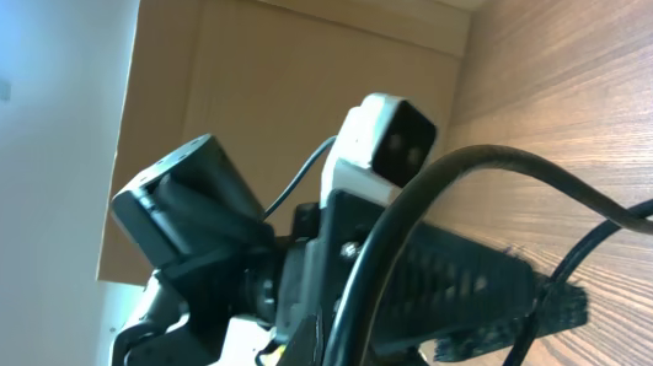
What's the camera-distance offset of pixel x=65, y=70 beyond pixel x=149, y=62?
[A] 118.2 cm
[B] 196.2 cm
[A]
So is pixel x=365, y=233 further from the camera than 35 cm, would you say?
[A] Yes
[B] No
[B]
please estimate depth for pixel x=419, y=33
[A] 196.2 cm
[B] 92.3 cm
[B]
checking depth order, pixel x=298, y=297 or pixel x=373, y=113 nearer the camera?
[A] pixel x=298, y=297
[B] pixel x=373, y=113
[A]
